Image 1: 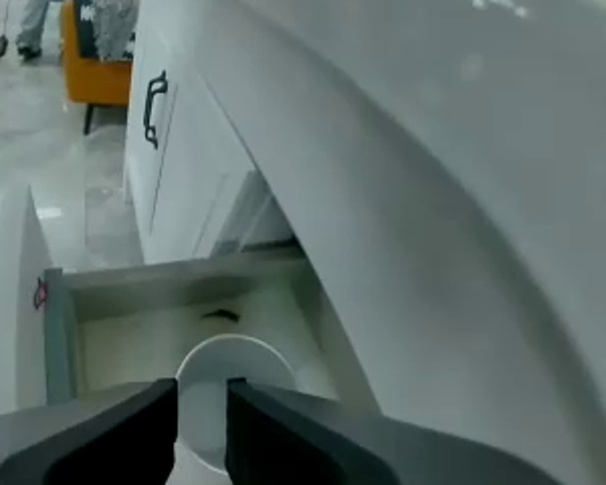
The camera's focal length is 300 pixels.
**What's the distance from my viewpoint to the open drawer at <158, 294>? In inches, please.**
~8.3 inches.

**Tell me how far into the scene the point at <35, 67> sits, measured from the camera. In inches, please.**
~40.5 inches.

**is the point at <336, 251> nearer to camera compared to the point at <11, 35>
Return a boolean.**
True

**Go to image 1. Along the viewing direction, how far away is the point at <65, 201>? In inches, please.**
~29.8 inches.

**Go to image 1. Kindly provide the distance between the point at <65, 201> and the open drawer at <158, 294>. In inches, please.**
~33.8 inches.

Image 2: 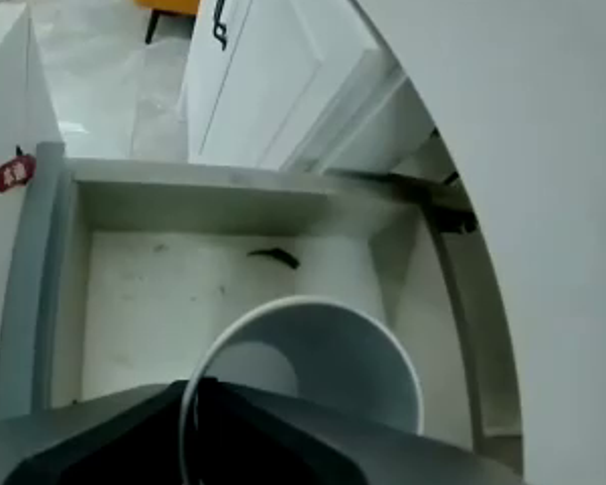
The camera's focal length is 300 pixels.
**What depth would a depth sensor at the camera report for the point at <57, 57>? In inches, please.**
~27.6 inches.

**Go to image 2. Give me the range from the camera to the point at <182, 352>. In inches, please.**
~6.3 inches.

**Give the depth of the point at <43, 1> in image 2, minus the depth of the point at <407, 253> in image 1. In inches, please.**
24.6 inches.

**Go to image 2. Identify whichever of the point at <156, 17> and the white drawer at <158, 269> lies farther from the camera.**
The point at <156, 17>.

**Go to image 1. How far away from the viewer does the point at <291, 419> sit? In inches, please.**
~3.0 inches.

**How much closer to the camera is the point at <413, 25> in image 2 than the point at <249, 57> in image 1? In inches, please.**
3.1 inches.

